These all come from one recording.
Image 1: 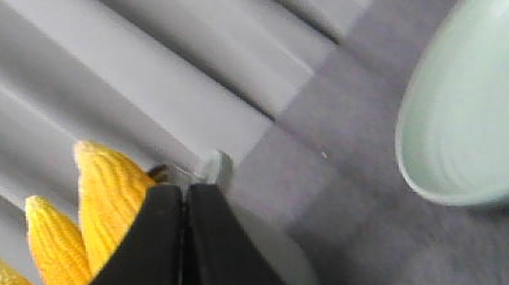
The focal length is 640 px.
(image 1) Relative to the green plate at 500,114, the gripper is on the left.
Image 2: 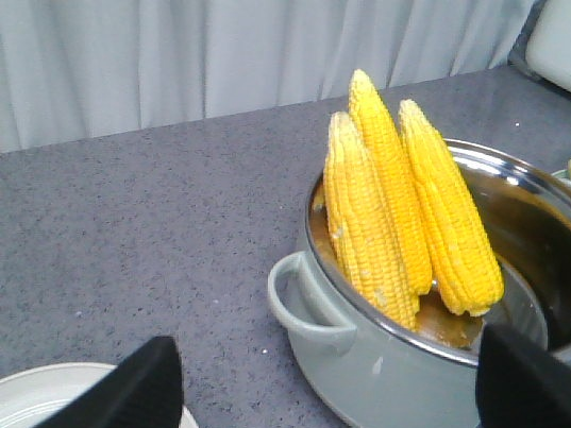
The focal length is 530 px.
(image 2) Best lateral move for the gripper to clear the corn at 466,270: left.
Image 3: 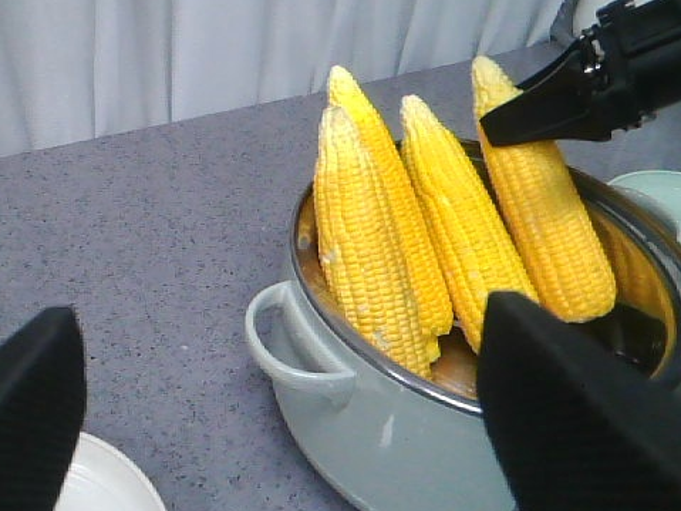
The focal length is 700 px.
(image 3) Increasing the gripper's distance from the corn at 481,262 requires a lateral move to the left.
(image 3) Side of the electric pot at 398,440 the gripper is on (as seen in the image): left
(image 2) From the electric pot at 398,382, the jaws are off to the left as seen in the photo.
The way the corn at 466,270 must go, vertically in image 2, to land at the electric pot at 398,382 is down.
